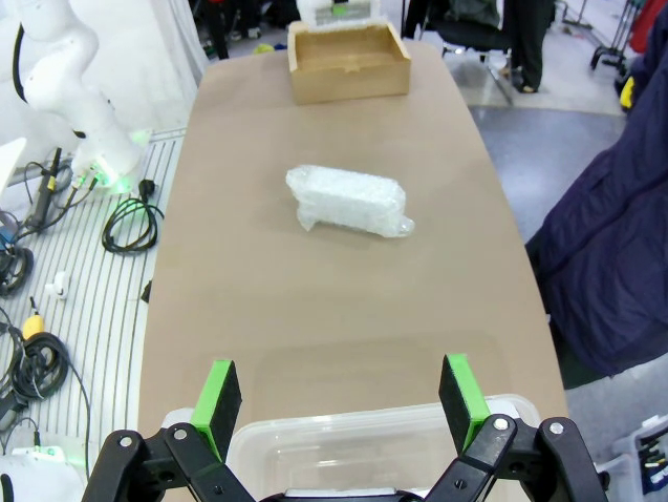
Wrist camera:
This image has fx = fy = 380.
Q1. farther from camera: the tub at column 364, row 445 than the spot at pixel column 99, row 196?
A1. no

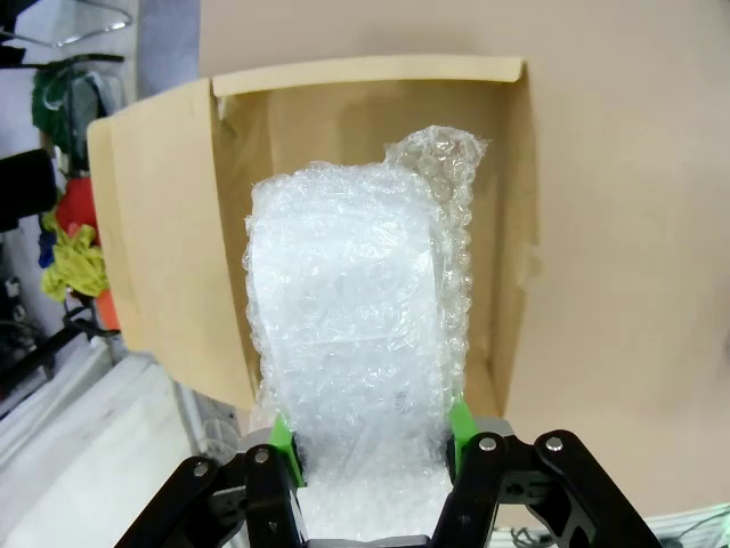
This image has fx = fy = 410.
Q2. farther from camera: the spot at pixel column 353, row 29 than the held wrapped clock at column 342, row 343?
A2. yes

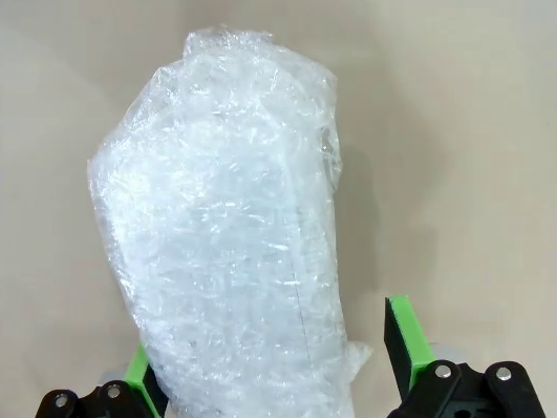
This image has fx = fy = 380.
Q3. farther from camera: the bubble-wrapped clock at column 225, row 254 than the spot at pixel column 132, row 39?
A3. no

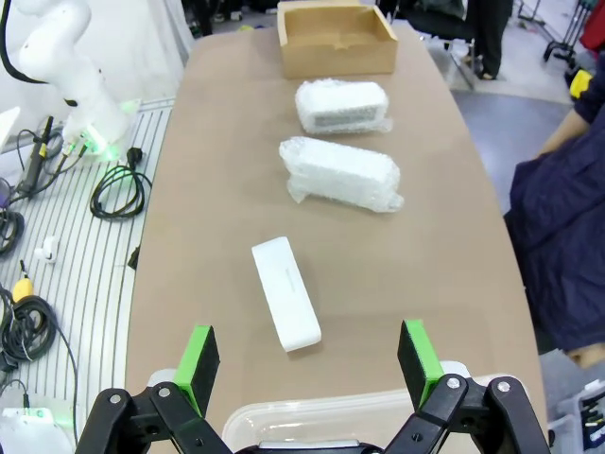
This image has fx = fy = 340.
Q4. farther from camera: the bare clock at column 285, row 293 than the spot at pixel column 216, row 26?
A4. no

